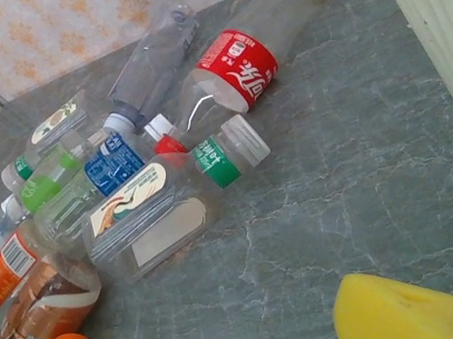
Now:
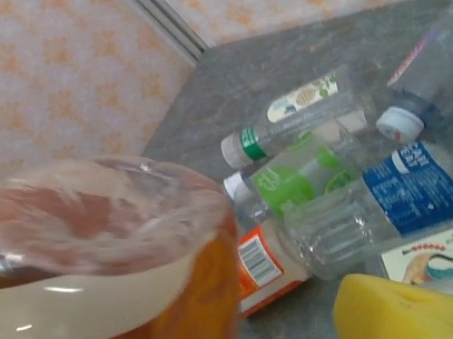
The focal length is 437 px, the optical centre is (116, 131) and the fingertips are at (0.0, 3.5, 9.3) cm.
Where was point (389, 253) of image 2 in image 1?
[94, 214]
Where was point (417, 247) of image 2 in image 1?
[109, 202]
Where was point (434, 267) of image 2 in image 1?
[117, 212]
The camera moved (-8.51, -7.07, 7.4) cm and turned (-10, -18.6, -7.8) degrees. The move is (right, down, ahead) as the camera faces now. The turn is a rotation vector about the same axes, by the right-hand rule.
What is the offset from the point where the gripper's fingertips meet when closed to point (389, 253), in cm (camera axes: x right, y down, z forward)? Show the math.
Same point in image 1: (94, 214)
Lens distortion: small
With the camera's turn undone = (94, 214) rotated by (10, 18.6, 7.8) degrees = (232, 144)
Shift in x = 232 - 389 = -157 px
Pixels from centre = 232 - 116 = 116 px
Depth = (focal length * move right - pixels from centre * move ahead) / shift = (437 * (-8.51) - 116 * 7.4) / (-157) = (-3718.87 - 858.4) / (-157) = -4577.27 / (-157) = 29.2 cm
Right of the camera: about 18.4 cm
Down from the camera: about 8.3 cm
From the fingertips = (right, down, depth) - fingertips = (18.4, 8.3, 29.2) - (0.0, 3.5, 9.3) = (18.4, 4.8, 19.9) cm
Between the fingers? no
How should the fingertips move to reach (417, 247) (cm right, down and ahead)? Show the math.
Same point in image 1: (109, 202)
Lens distortion: small
With the camera's turn undone = (109, 202) rotated by (10, 18.6, 7.8) degrees = (250, 134)
Shift in x = 250 - 417 = -167 px
Pixels from centre = 250 - 116 = 134 px
Depth = (focal length * move right - pixels from centre * move ahead) / shift = (437 * (-8.51) - 134 * 7.4) / (-167) = (-3718.87 - 991.6) / (-167) = -4710.47 / (-167) = 28.2 cm
Right of the camera: about 19.7 cm
Down from the camera: about 7.6 cm
From the fingertips = (right, down, depth) - fingertips = (19.7, 7.6, 28.2) - (0.0, 3.5, 9.3) = (19.7, 4.1, 18.9) cm
Between the fingers? no
